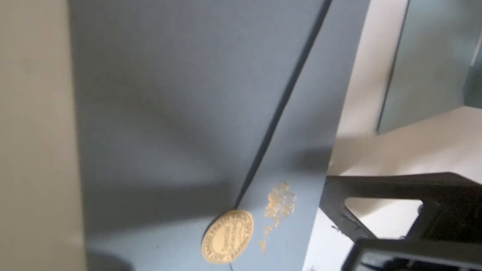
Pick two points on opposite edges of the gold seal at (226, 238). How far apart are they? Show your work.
Actual size ≈ 2.6 cm
Opposite edges: (206, 259), (251, 214)
Apparent size = √((251 - 206)² + (259 - 214)²) = 64 px
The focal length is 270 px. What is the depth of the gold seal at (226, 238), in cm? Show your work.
Depth = focal length × actual size / apparent size = 270 × 2.6 / 64 = 11.0 cm
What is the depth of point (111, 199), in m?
0.084
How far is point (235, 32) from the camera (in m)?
0.085
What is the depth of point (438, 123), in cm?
20.0
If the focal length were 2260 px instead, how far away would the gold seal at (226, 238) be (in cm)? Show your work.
Depth = focal length × actual size / apparent size = 2260 × 2.6 / 64 = 91.8 cm
